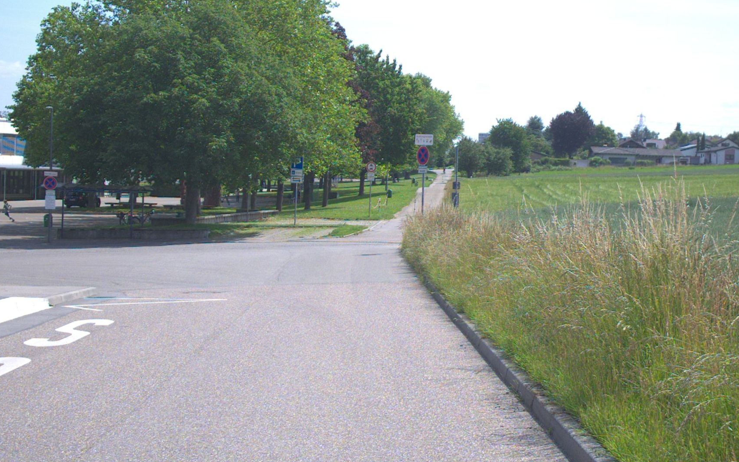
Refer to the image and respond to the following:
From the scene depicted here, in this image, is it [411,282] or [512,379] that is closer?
[512,379]

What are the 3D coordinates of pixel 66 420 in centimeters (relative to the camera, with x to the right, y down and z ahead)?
(-215, 133, 1059)

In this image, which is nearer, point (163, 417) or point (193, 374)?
point (163, 417)

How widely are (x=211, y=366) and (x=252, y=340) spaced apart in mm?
2537

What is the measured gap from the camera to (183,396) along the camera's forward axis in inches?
471

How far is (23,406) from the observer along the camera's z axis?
440 inches

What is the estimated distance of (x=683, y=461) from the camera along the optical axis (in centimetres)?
723

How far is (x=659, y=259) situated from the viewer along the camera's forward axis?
10113 mm

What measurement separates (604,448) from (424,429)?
1829 millimetres

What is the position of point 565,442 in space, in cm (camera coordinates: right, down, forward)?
(128, 137, 970)

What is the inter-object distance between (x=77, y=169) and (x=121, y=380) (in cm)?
5853

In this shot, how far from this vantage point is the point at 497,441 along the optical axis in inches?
384

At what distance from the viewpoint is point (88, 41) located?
261ft

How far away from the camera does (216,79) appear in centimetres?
6566

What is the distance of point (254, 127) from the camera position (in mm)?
66432

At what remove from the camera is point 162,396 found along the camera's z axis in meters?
12.0

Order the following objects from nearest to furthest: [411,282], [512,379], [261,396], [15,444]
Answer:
[15,444], [261,396], [512,379], [411,282]

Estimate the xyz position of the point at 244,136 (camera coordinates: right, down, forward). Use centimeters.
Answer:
(-547, -411, 6521)

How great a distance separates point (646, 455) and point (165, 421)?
13.3 ft

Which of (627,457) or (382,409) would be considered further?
(382,409)

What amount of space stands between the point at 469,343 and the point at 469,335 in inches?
42.6

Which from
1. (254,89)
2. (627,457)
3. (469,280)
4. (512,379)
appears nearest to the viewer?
(627,457)

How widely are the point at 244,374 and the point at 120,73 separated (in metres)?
57.0
